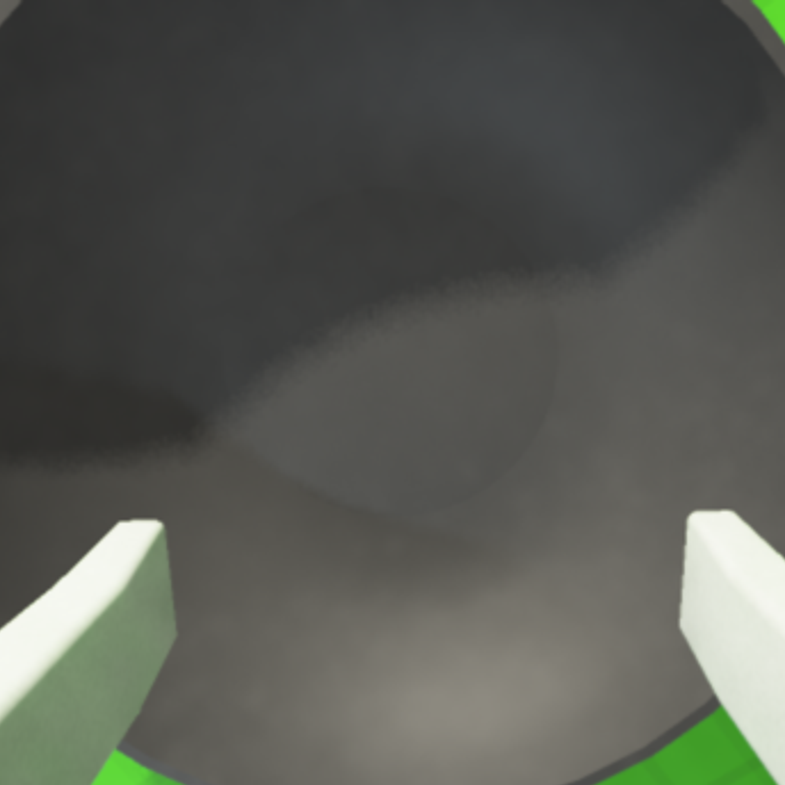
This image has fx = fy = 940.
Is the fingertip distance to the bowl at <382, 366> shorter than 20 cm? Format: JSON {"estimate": true}
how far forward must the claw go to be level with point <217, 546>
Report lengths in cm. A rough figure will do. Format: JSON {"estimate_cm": 9}
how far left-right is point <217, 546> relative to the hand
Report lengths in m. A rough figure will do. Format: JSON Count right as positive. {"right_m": -0.05}
